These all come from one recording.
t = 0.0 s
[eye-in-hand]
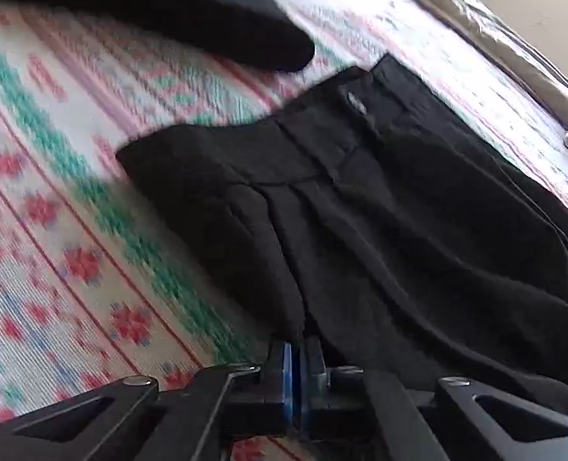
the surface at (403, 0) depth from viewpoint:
96.5 cm
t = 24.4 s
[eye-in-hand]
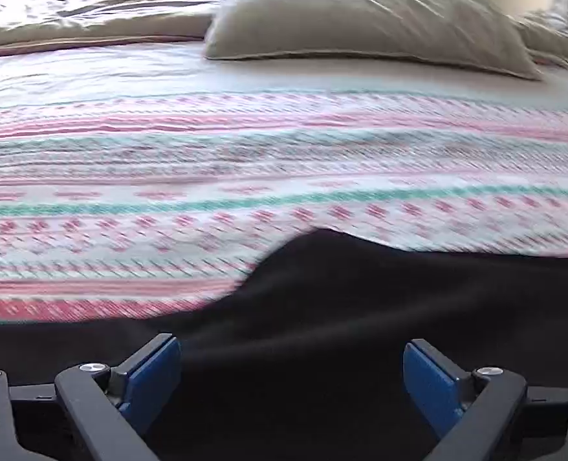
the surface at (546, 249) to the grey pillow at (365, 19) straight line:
64.1 cm
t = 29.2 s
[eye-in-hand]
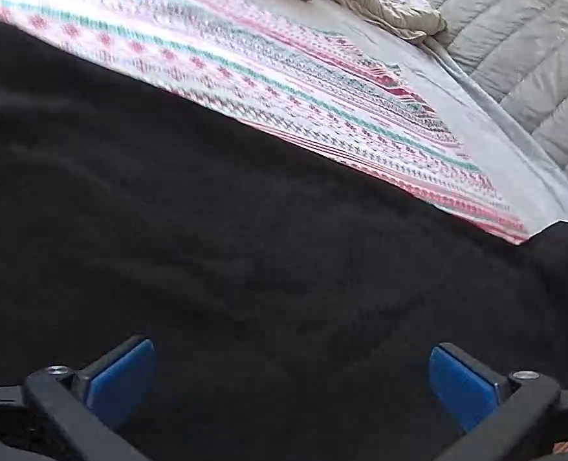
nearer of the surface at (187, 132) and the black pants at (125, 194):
The black pants at (125, 194)
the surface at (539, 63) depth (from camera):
118.2 cm
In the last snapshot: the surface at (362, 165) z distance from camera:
44.3 cm
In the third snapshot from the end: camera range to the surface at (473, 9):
124.4 cm
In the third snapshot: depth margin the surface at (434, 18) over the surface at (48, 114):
114.8 cm
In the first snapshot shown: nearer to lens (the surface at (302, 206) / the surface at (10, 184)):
The surface at (10, 184)
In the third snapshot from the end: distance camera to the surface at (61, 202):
18.1 cm
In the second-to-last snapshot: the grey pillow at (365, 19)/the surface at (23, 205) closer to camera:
The surface at (23, 205)
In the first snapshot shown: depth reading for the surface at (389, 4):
84.3 cm
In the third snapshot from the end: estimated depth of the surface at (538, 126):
76.0 cm
